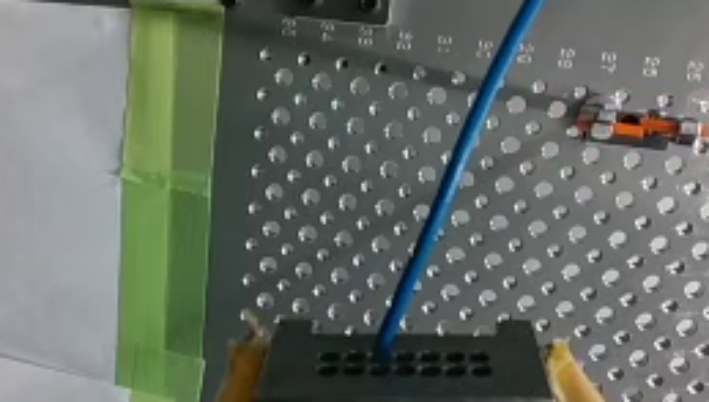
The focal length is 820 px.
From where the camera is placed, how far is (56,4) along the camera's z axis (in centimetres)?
45.3

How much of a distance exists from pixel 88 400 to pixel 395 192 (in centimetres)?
21.9

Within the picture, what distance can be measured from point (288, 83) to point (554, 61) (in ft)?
0.441

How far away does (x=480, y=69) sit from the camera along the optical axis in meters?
0.412

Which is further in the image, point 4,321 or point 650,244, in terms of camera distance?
point 4,321

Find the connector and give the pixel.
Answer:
[644, 127]

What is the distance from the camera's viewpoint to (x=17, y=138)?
468 mm

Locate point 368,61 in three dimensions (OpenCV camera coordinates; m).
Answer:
(0.007, -0.070, 0.422)

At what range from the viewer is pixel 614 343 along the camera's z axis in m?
0.416

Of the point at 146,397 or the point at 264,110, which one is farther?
the point at 146,397

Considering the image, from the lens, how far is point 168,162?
1.477ft

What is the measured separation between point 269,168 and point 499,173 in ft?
0.396

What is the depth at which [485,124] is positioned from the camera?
0.415 m

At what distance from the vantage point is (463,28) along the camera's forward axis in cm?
41.1

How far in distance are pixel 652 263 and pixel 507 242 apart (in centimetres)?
7.3

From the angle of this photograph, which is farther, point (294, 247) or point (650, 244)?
point (294, 247)

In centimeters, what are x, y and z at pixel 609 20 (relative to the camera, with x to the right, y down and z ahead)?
(12.2, -8.6, 39.7)

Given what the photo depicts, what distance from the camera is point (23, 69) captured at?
1.517 feet
